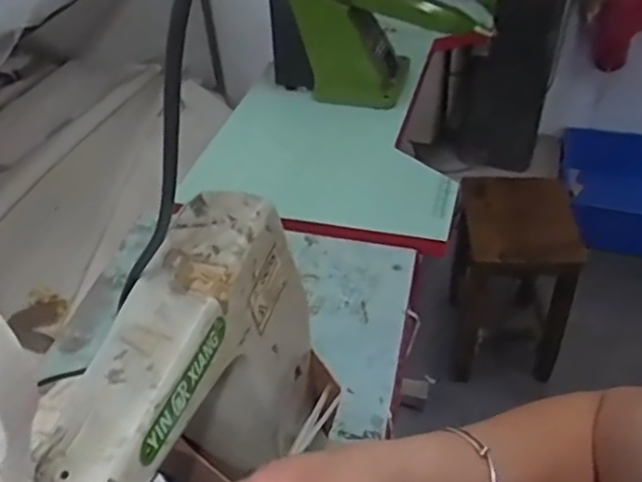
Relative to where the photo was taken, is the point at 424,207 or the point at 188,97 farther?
the point at 188,97

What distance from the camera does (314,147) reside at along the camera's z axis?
1.223m

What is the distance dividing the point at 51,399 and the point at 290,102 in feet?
2.369

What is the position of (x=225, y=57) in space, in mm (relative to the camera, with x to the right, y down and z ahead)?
(-347, -668, 2260)

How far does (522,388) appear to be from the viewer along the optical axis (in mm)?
1564

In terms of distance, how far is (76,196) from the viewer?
1.751 m

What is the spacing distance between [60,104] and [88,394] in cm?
195.9

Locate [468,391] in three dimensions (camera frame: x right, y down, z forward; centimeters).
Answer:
(37.6, 38.4, 158.7)

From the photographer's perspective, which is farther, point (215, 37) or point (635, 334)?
point (215, 37)

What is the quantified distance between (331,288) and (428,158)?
1.276 metres

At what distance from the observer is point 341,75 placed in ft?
4.373

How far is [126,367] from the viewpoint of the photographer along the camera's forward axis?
370 mm

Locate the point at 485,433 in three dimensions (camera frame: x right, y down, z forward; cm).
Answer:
(10.9, 12.7, 41.1)

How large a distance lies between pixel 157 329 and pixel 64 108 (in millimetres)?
1933

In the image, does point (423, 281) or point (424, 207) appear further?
point (423, 281)

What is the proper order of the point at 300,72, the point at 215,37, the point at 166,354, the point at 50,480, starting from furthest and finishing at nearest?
the point at 215,37
the point at 300,72
the point at 166,354
the point at 50,480

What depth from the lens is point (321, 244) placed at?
100.6 cm

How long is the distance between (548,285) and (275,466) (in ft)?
3.645

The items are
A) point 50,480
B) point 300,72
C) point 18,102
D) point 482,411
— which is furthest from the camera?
point 18,102

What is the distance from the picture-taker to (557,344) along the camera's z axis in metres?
1.471

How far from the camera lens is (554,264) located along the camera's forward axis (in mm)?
1285

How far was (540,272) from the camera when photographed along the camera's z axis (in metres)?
1.317

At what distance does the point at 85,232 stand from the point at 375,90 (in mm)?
899
